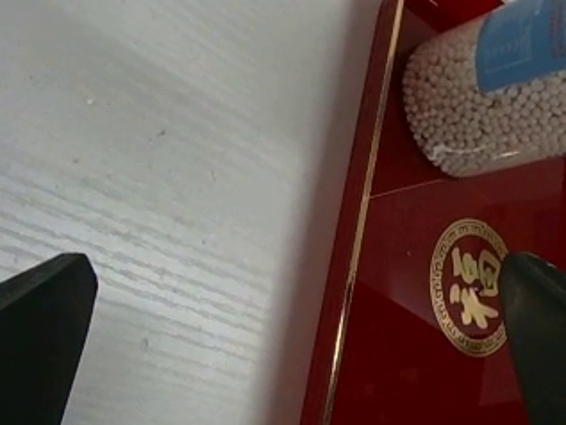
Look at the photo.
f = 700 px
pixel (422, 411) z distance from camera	25 cm
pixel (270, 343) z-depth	22 cm
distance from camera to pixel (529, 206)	31 cm
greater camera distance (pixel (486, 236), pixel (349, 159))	Pixel (486, 236)
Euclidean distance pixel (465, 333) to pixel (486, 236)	4 cm
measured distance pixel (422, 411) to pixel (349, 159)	10 cm
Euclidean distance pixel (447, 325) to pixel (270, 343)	8 cm
